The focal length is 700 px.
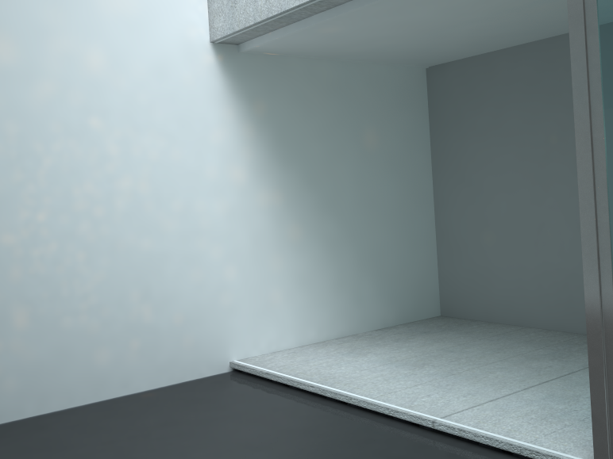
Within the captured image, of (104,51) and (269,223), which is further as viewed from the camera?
(269,223)

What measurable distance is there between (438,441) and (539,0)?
2.35 metres

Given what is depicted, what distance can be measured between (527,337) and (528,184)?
1065 millimetres

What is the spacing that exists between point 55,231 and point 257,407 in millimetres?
1453

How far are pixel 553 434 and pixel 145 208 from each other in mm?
2485

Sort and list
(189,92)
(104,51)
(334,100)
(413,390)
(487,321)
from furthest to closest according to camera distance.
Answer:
1. (487,321)
2. (334,100)
3. (189,92)
4. (104,51)
5. (413,390)

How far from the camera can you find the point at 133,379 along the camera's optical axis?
13.5 feet

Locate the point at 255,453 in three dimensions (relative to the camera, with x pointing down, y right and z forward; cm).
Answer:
(96, -22, 305)

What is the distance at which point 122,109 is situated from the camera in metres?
4.05

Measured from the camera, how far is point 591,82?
2.51 meters

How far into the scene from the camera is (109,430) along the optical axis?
346cm

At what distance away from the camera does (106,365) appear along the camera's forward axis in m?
4.00

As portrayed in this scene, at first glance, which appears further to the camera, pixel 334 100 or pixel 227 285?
pixel 334 100

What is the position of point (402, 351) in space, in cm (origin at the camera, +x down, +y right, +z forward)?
(78, 61, 456)

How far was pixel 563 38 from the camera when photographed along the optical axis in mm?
4722

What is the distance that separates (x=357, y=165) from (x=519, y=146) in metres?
1.15

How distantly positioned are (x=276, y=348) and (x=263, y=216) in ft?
2.92

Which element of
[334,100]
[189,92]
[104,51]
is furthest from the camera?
[334,100]

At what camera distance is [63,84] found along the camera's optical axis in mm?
3830

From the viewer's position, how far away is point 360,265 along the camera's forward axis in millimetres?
5213

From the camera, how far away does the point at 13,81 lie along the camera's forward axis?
366 centimetres

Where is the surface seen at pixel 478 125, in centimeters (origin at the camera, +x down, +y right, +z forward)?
(-78, 128, 531)
